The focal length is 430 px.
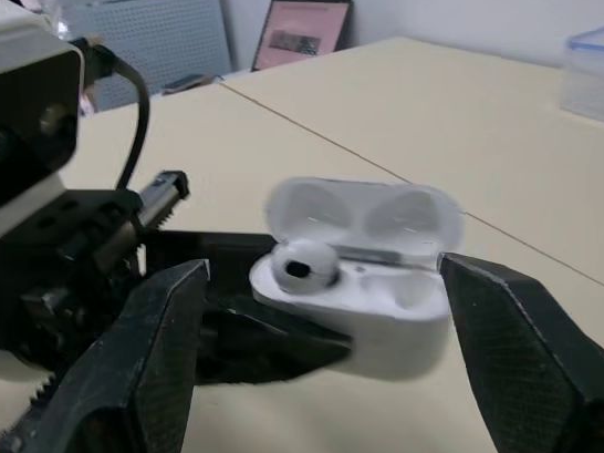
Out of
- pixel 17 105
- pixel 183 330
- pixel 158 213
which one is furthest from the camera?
pixel 158 213

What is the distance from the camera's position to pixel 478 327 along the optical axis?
3.30 inches

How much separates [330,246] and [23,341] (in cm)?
9.5

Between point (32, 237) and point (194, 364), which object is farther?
point (32, 237)

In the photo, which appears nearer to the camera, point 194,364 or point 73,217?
point 194,364

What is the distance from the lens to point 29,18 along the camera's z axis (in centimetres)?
11.0

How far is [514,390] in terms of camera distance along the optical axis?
0.230ft

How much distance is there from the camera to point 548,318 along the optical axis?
6.8 cm

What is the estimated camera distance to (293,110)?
57.3cm

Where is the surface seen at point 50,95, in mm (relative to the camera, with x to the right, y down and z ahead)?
(-67, -35, 112)

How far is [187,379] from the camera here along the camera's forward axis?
8.0 centimetres

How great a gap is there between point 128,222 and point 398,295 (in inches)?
3.60

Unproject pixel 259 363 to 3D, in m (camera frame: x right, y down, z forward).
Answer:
(-0.011, 0.037, 0.115)

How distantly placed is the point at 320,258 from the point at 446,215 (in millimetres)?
36

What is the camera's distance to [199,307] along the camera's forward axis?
0.090 m

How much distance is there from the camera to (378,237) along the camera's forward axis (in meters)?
0.121

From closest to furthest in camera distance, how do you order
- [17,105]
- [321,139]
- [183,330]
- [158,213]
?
[183,330], [17,105], [158,213], [321,139]

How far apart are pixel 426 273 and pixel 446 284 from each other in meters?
0.011

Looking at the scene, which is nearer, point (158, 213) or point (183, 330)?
point (183, 330)

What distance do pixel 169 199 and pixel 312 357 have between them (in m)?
0.099

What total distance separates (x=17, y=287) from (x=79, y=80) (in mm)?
62

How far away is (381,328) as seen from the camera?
0.344 feet

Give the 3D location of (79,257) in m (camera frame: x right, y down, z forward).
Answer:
(-0.063, 0.009, 0.120)
